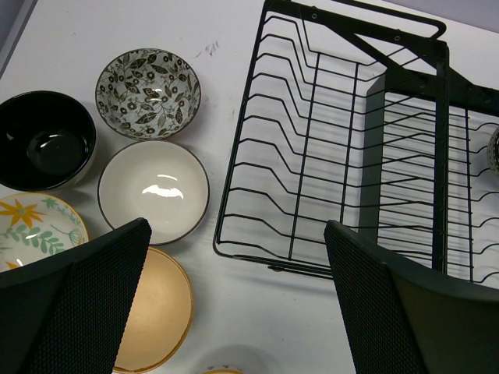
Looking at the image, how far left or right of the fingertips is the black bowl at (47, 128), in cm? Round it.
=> Left by 23 centimeters.
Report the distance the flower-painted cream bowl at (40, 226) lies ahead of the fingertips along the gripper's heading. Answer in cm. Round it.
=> 10 centimeters.
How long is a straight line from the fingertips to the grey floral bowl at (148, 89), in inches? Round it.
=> 12 inches.
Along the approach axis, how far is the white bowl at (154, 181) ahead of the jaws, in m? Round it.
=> 0.16 meters.
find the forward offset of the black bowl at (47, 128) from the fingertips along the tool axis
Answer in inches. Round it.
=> 8 inches.
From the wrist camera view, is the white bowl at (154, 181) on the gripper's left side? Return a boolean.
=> True
